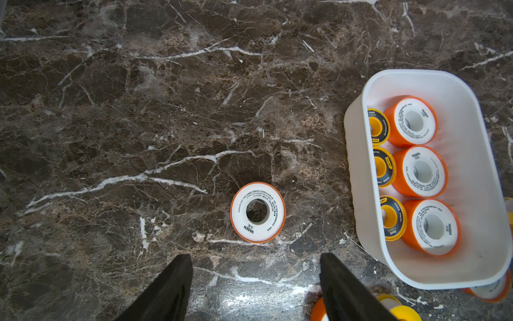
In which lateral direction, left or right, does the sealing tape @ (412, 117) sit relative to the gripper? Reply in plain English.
From what I can see, right.
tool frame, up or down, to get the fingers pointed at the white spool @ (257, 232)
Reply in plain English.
Move the gripper down.
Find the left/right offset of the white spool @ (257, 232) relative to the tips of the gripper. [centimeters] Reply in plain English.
Around 0.4cm right.
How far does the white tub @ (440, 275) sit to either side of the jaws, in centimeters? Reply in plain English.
About 21.6cm right, I think.
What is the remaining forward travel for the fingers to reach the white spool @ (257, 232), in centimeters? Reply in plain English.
10.2cm forward.
